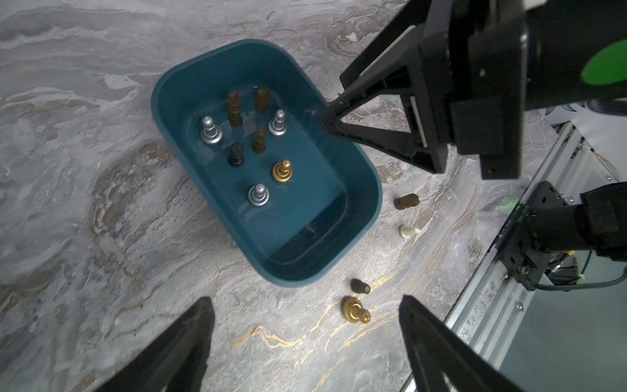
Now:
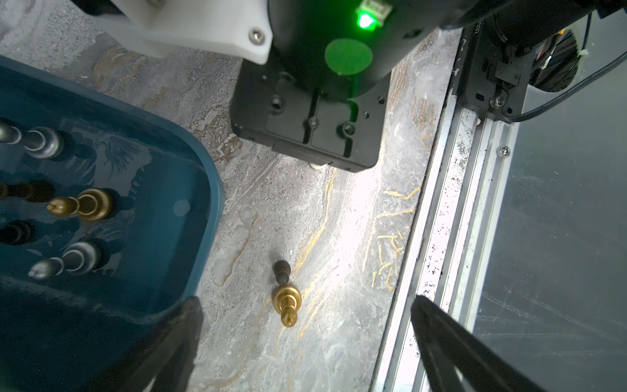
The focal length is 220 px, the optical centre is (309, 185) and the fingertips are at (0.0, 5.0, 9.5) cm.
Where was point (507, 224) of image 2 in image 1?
[511, 363]
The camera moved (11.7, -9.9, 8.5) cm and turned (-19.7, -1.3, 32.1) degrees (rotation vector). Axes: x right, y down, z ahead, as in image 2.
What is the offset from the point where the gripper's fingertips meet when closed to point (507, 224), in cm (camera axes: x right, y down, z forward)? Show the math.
Match in image 1: (511, 363)
Lens distortion: small, but non-square pixels can throw off triangulation
Depth: about 23.2 cm
Right of the camera: about 21.0 cm
Down from the camera: about 3.9 cm
From the fingertips = (right, down, depth) - fingertips = (21.0, 3.9, 23.2) - (0.0, 5.0, 9.5) = (21.0, -1.1, 13.7) cm
If I closed now, would that point be between the fingertips? no
